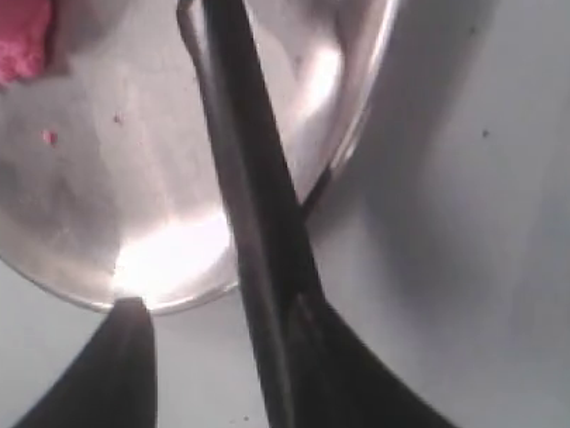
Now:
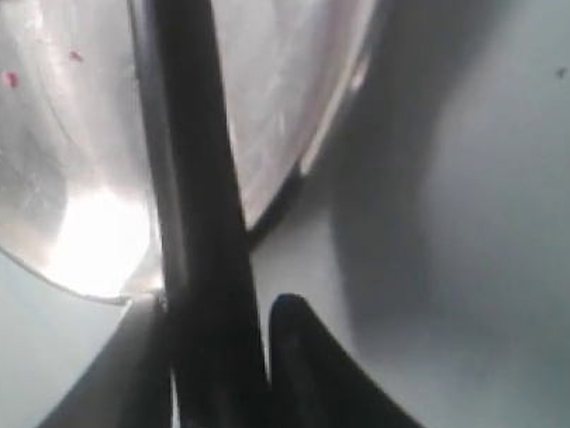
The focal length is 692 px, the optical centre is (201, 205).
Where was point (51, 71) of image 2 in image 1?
[93, 132]
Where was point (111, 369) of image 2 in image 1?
on the gripper
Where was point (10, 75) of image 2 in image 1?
[51, 135]
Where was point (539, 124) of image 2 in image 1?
[470, 171]
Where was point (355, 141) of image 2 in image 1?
[346, 184]
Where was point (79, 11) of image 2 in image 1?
[126, 88]
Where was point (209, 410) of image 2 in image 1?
moved
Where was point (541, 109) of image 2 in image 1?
[470, 161]
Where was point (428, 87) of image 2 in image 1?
[398, 147]
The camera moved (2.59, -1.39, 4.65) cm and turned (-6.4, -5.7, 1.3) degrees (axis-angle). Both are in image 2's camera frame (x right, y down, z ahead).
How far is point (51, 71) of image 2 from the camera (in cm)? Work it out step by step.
Match in image 1: (93, 132)
Lens distortion: small
Without the rotation = (93, 132) rotated by (6.4, 5.7, -1.3) degrees = (159, 55)
Parallax in x = 159 - 51 = 108 px
Pixels from centre = 159 - 201 = -42 px
Depth = (focal length × move right - pixels from centre × move ahead) / parallax = (692 × 2.59 - (-42) × 4.65) / 108 = (1792.28 - (-195.3)) / 108 = 1987.58 / 108 = 18.4 cm
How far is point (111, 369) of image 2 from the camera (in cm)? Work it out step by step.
Match in image 1: it moves with the camera, so can't triangulate
Depth by eye ≈ 9.3 cm
